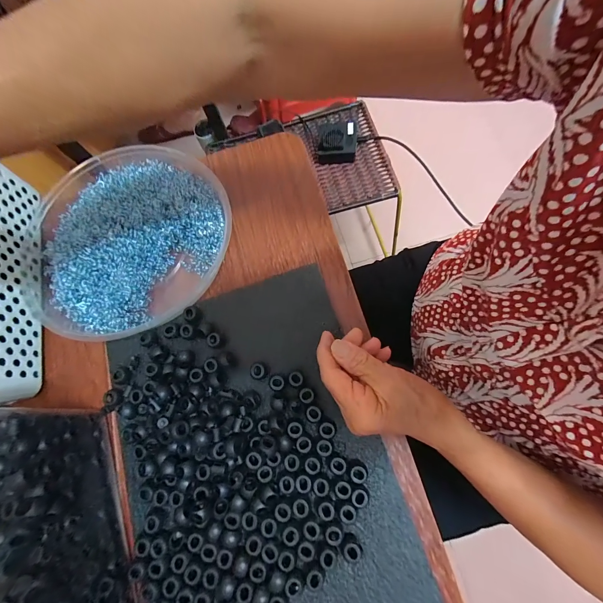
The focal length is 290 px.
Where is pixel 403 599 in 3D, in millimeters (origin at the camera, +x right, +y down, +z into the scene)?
(84, 247, 236)

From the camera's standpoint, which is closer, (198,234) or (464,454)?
(464,454)

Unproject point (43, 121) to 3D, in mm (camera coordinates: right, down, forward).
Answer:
(-141, -98, 156)

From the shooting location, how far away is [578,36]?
118 mm

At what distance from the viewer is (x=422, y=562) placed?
242 mm

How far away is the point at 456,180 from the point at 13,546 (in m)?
0.753

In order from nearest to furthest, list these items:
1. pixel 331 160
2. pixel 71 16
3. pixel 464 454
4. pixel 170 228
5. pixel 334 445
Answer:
pixel 71 16 → pixel 464 454 → pixel 334 445 → pixel 170 228 → pixel 331 160

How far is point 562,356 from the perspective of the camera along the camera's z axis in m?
0.210

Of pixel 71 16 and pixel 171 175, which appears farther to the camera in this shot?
pixel 171 175

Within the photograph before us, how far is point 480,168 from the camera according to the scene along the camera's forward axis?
0.517 metres

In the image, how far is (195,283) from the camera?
325 millimetres

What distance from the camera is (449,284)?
327 mm

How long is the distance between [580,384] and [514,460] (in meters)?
0.080

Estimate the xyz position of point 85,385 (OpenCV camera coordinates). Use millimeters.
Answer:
(-238, 93, 314)

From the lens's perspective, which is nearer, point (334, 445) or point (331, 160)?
point (334, 445)

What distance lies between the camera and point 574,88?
0.143m

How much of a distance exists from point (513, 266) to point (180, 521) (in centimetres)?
34.0

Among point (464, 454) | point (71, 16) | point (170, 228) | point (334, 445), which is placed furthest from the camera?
point (170, 228)

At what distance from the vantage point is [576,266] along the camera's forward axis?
0.590 feet

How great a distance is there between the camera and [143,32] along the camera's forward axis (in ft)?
0.463

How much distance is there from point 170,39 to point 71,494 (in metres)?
0.322

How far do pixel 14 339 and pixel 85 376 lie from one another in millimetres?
73

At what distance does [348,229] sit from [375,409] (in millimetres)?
786
